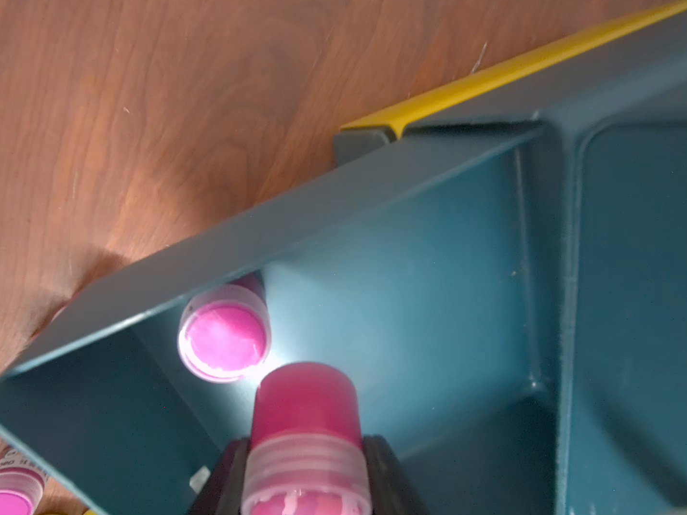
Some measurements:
Pixel (282, 494) appears at a camera distance of 70mm.
Seen from the camera, of pixel (131, 104) and pixel (284, 446) the further one is pixel (131, 104).
Out of pixel (459, 72) and pixel (1, 382), the one further from the camera is pixel (459, 72).
Pixel (397, 466) lies at roughly 79mm from the camera.
